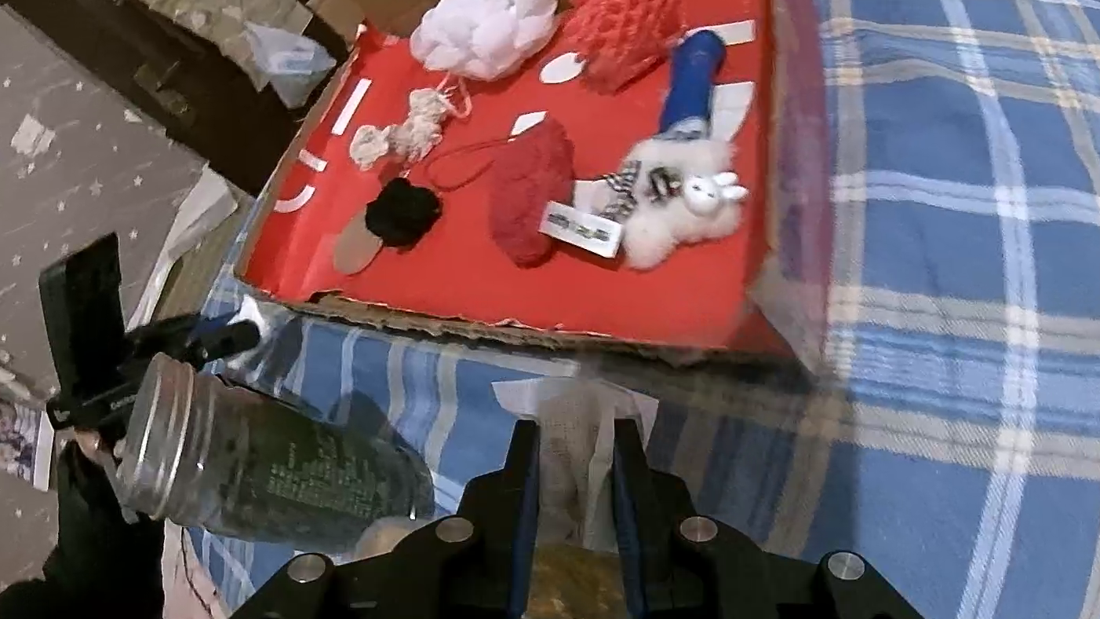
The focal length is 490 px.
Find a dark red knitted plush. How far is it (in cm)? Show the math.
Position in the image: (533, 166)
Edge pixels: (490, 190), (572, 192)
Size in pixels = √((572 − 490)² + (192 − 190)²) = 82 px
Actual size ≈ 3.6 cm
Depth = focal length × actual size / size in pixels = 490 × 3.6 / 82 = 21.5 cm
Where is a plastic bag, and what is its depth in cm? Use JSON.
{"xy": [293, 64], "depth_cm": 109.3}
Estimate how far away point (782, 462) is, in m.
0.131
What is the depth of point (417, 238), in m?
0.265
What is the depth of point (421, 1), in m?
0.327
